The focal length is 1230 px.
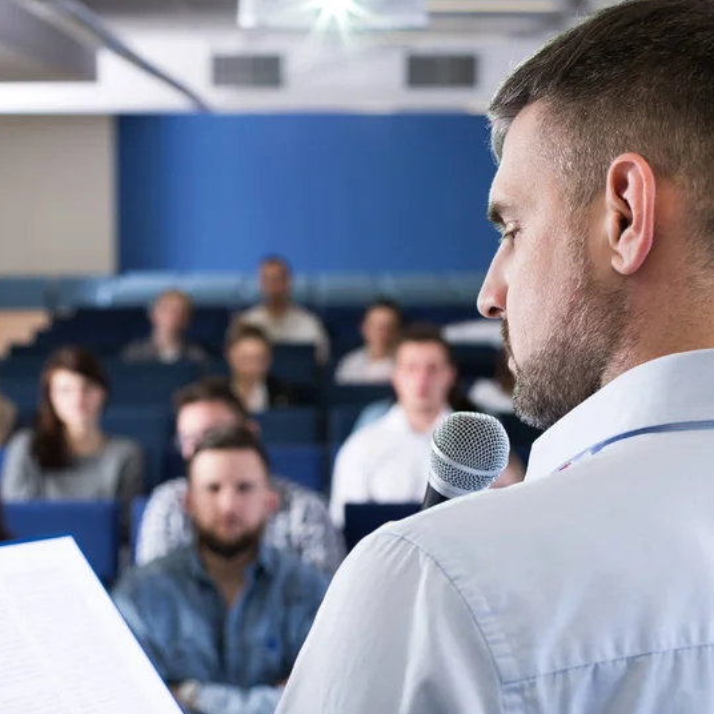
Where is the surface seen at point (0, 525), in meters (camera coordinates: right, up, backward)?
(-0.87, -0.41, -3.01)

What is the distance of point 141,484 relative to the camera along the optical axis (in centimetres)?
555

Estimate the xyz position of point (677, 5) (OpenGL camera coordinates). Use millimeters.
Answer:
(230, 251, -888)

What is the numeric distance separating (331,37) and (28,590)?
8.81 metres

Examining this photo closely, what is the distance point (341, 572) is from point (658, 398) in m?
0.24

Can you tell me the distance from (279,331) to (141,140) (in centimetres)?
634

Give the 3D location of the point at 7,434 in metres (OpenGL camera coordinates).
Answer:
(-1.75, -0.39, -6.16)

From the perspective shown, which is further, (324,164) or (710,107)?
(324,164)

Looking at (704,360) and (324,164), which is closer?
(704,360)

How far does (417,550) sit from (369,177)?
14.8 meters

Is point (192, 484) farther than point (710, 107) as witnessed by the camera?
Yes

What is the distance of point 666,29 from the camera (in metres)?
0.87

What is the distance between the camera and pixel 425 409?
17.0 feet

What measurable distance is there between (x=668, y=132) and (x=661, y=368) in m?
0.16

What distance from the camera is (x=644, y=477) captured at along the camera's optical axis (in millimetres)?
732

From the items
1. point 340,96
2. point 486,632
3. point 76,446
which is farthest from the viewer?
point 340,96

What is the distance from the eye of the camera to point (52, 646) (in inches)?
46.5

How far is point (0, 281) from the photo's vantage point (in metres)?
14.5

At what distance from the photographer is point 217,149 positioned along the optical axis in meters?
15.2

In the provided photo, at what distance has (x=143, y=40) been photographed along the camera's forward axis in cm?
929

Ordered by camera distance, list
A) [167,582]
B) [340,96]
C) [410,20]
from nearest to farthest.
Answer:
[167,582]
[410,20]
[340,96]

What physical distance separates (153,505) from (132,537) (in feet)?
1.10

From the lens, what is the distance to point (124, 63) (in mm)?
8691
